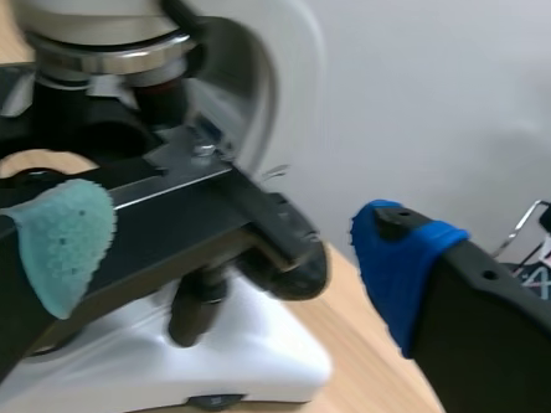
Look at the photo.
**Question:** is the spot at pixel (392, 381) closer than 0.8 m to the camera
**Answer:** Yep

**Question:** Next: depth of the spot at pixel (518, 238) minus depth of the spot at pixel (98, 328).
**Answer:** 1.088 m

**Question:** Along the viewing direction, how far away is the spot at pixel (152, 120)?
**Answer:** 0.190 m

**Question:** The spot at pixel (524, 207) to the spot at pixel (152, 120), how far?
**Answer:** 1.384 m

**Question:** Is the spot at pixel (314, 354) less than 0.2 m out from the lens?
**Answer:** Nope

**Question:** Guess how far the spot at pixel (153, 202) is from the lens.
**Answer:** 0.202 m

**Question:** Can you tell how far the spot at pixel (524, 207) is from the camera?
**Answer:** 1.358 m

